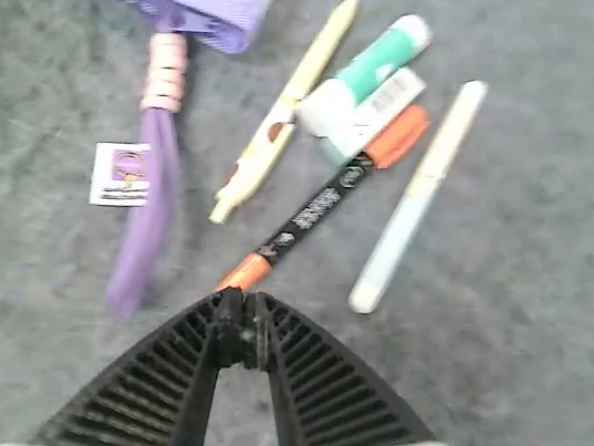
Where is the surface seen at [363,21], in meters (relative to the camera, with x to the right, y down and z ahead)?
(0.036, -0.109, 0.271)

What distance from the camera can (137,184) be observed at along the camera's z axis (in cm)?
22.2

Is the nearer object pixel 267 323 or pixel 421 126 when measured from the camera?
pixel 267 323

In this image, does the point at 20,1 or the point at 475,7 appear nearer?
the point at 20,1

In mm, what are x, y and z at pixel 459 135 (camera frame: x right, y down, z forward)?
(85, -46, 264)

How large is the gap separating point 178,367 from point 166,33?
179mm

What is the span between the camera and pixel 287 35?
10.15 inches

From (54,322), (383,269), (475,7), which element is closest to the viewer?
(54,322)

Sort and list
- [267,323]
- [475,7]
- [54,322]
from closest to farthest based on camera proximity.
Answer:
[267,323] < [54,322] < [475,7]

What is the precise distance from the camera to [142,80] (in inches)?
9.24

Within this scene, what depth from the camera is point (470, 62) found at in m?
0.280

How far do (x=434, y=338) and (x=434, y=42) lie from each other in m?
0.160

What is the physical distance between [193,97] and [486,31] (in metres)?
0.173

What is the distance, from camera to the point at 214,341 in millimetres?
114

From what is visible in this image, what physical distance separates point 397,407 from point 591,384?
8.25 inches

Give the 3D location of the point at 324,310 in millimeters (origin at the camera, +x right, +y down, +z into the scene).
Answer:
(13, 40, 230)

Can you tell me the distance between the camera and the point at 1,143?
214 mm

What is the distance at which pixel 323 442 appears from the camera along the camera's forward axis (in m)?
0.084

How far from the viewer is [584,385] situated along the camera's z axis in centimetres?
24.9

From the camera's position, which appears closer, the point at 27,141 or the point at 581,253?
the point at 27,141

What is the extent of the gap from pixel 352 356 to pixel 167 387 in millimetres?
37

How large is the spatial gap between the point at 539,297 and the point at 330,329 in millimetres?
110

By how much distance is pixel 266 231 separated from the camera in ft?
0.763
